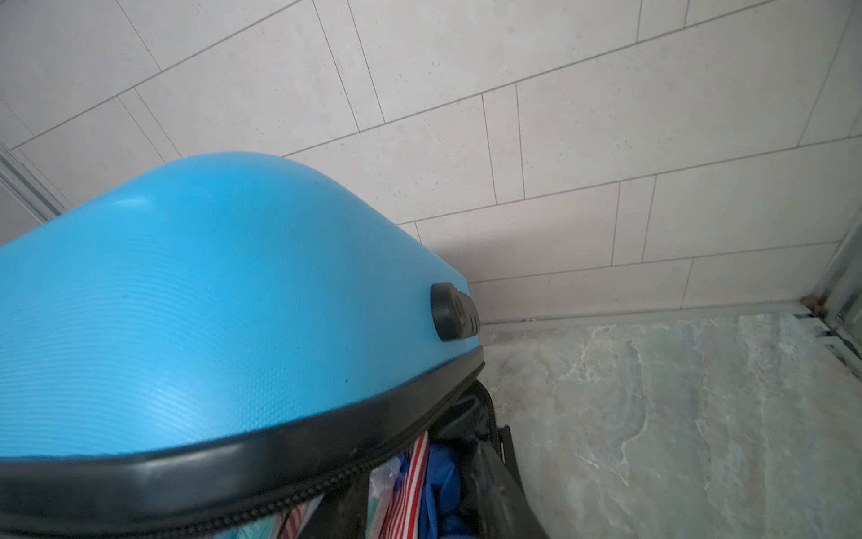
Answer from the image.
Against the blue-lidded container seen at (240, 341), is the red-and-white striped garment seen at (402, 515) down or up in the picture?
down
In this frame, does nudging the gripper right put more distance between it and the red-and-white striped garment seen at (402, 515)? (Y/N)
Y
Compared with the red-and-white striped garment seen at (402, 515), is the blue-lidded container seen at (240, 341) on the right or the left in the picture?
left
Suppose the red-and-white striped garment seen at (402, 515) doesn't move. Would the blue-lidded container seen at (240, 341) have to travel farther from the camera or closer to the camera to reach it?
farther
